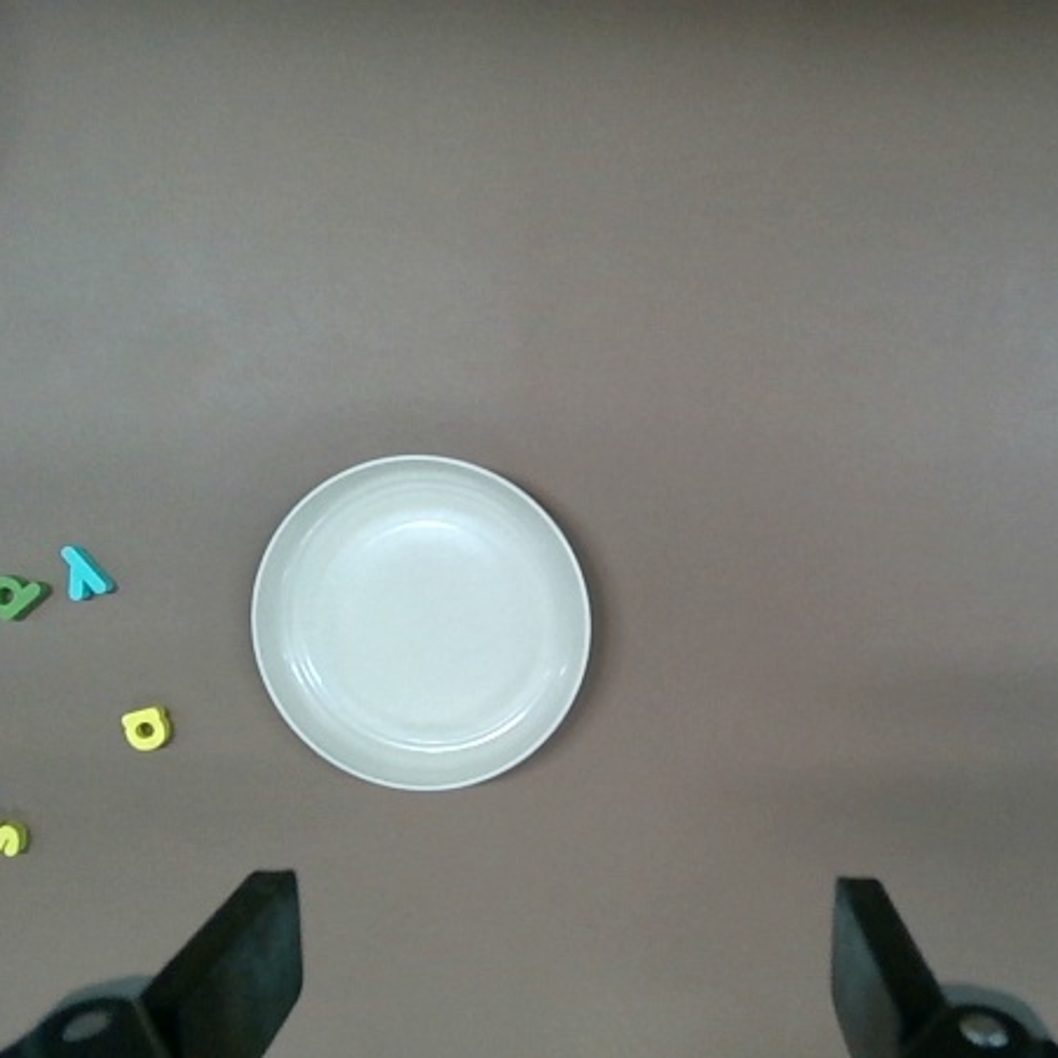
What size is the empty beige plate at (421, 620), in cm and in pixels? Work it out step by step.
Real size ≈ 20.0 cm
Edge pixels: (252, 624), (592, 624)
Size in pixels = 592 − 252 = 340 px
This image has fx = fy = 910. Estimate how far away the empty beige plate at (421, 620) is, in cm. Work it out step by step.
Depth = focal length × real size / size in pixels = 910 × 20.0 / 340 = 53.5 cm
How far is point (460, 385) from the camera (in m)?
0.537
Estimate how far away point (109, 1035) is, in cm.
10.4
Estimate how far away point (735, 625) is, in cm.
55.0
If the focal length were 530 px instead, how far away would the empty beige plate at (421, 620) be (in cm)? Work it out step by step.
Depth = focal length × real size / size in pixels = 530 × 20.0 / 340 = 31.2 cm
